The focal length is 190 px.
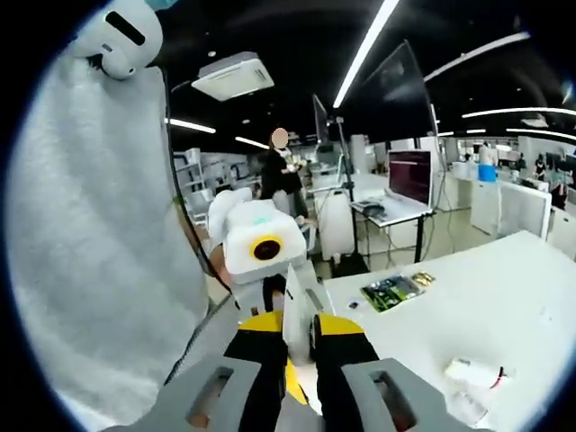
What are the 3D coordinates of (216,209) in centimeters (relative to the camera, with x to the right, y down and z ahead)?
(-7.2, -1.4, 15.3)

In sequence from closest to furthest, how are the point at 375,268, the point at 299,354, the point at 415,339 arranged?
the point at 299,354 < the point at 415,339 < the point at 375,268

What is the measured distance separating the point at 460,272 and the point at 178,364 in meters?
0.70

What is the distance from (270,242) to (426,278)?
1.730ft

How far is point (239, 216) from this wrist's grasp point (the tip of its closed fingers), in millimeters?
90

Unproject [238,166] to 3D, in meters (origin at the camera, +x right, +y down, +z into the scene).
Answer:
(-1.632, -1.554, 4.637)

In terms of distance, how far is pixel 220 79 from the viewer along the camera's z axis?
172.1 centimetres

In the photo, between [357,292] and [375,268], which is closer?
[357,292]

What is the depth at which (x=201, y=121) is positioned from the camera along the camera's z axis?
10.943 ft

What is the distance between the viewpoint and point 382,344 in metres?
0.30

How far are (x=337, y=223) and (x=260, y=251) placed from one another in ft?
5.78

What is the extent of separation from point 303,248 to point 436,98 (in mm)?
5294

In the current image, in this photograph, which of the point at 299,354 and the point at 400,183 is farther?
the point at 400,183

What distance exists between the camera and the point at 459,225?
7.345 feet

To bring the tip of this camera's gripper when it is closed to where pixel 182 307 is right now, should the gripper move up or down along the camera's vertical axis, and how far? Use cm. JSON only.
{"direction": "down", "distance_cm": 3.0}

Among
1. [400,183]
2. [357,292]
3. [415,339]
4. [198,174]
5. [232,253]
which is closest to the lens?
[232,253]

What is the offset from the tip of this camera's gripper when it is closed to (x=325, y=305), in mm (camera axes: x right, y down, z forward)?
(12, 19, 37)

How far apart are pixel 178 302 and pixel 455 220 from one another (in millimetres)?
3575

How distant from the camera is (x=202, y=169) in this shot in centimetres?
442.4

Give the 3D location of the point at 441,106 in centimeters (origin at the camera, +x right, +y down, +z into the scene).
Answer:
(365.7, -308.4, 318.1)

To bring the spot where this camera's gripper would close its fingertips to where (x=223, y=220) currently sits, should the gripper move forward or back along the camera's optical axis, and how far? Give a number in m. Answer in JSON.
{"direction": "forward", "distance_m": 0.026}

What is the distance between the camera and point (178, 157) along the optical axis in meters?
4.18

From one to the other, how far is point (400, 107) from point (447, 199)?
330.3 cm

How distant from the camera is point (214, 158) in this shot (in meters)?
4.47

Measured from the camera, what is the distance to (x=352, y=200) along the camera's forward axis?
5.178ft

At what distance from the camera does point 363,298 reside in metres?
0.46

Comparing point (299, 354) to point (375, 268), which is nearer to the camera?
point (299, 354)
